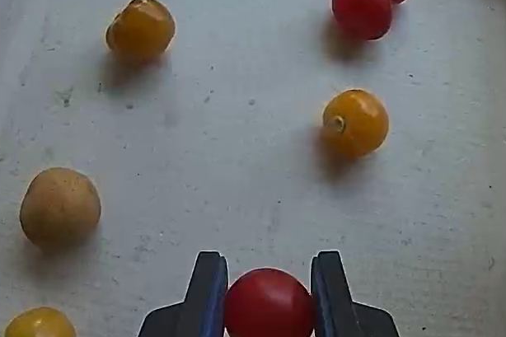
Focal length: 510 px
(1) Which way should the wrist camera pan, right or left, to push the red cherry tomato @ 363,6 out of the image soonest?
Solution: left
(2) To drag the yellow fruit @ 353,128 away from the centre of the photo, which way should it be pulled, right or left?
Solution: right
